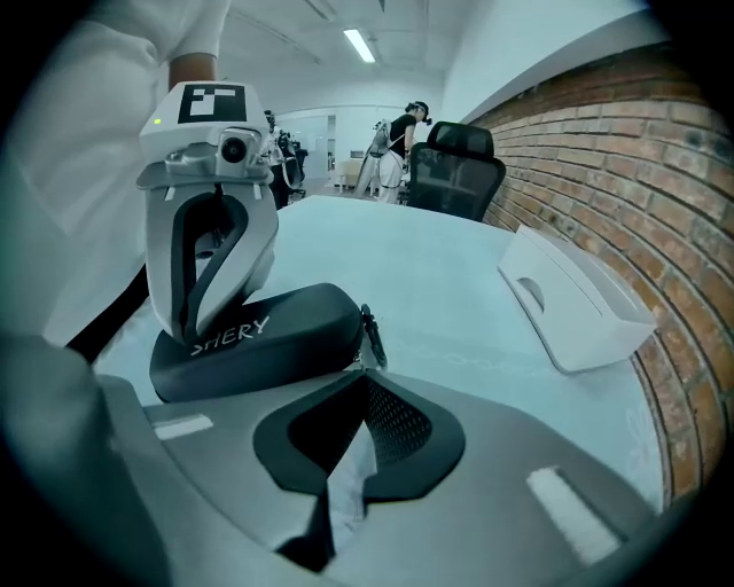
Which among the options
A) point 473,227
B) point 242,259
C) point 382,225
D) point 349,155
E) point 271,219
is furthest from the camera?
point 349,155

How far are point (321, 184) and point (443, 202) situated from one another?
437.1cm

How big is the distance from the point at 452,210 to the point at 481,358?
3.095 feet

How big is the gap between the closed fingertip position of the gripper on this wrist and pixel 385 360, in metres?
0.031

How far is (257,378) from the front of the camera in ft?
0.298

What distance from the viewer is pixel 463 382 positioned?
0.403ft

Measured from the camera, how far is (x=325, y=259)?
24.6cm

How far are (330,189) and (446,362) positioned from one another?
4.838 m

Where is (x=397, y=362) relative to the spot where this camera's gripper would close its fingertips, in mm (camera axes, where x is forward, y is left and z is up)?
(30, -31, -10)

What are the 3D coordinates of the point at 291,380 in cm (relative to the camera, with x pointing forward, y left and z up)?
(9.9, 4.9, -6.0)

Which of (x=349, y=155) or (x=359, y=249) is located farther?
(x=349, y=155)

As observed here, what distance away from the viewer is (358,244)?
28.5cm

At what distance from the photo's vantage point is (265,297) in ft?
0.591

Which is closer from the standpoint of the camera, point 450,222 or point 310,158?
point 450,222

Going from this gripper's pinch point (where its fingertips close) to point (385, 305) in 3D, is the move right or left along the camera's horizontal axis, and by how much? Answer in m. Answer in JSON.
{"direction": "right", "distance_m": 0.026}

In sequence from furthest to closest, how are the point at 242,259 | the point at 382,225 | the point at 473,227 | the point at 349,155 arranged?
the point at 349,155 → the point at 473,227 → the point at 382,225 → the point at 242,259

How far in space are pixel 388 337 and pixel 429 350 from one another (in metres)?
0.039

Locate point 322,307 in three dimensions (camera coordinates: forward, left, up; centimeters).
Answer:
(10.9, 2.9, -1.3)

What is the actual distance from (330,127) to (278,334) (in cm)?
533.1

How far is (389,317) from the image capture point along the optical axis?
173 millimetres

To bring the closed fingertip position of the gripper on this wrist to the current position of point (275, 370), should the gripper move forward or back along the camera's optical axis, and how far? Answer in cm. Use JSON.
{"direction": "back", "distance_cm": 1.9}

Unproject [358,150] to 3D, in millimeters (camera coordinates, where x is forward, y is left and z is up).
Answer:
(3629, 248, 3374)

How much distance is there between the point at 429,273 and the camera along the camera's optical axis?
0.777 ft

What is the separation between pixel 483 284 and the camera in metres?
0.226

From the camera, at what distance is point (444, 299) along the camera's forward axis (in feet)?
0.647

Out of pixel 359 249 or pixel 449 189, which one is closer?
pixel 359 249

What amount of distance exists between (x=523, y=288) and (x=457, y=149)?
0.944 metres
